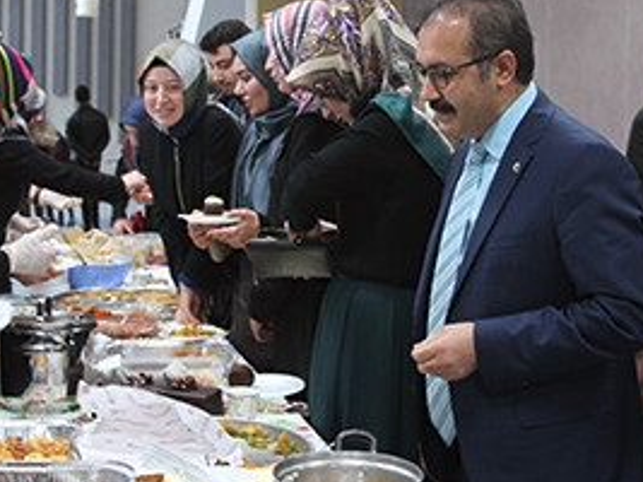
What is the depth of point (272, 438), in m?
2.15
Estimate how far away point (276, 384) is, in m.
2.52
